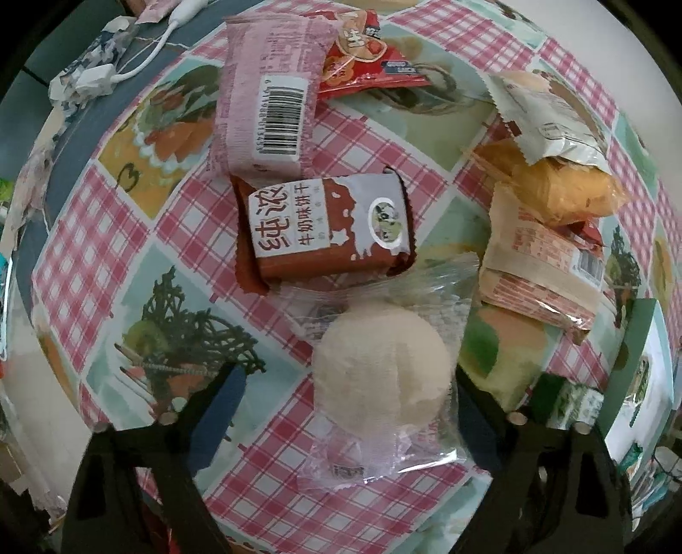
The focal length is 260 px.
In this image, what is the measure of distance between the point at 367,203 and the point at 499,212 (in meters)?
0.07

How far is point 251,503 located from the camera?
117 mm

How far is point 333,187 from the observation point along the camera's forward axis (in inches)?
3.97

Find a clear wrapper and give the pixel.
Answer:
(379,375)

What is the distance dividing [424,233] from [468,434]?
9.6cm

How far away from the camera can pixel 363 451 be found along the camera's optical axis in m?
0.09

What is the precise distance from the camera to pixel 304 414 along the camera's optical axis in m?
0.12

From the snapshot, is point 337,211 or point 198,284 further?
point 198,284

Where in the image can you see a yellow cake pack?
(562, 187)

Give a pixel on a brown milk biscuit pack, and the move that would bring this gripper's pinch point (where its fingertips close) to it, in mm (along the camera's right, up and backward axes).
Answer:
(328,225), offset (-4, 61, 30)

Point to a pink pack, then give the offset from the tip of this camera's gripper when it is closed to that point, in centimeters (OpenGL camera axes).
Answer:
(268,93), offset (-3.0, 11.9, 4.6)

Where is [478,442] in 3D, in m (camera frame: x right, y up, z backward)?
(0.048, -0.052, -0.071)

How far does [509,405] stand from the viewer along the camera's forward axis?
12.6 cm

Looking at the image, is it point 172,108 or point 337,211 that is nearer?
point 337,211

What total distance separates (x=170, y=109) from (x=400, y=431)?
24.0cm

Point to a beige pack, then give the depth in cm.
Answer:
[541, 272], 9.8 cm

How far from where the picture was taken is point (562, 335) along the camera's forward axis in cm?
12.7

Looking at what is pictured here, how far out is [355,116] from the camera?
0.416 feet

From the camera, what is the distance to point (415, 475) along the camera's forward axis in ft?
0.41

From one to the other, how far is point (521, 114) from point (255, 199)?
131 millimetres

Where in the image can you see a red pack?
(362, 51)

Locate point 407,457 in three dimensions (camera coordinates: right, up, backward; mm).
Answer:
(27, -66, -87)
